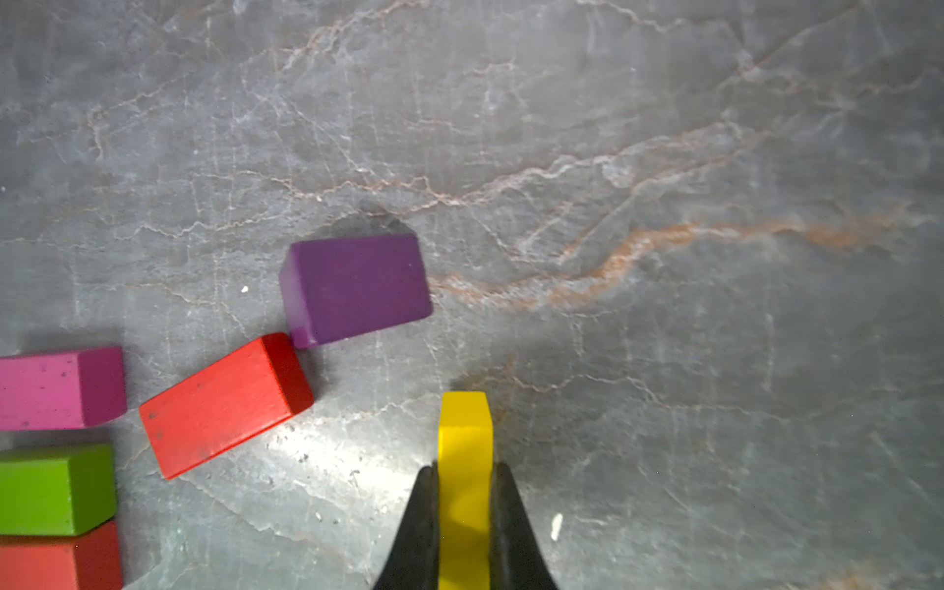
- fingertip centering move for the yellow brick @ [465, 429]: right: 0cm / up: 2cm
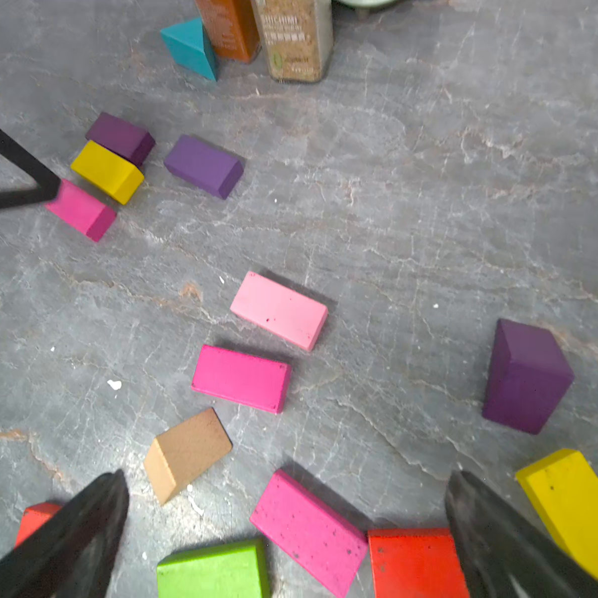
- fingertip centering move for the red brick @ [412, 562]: right: 6cm / down: 10cm
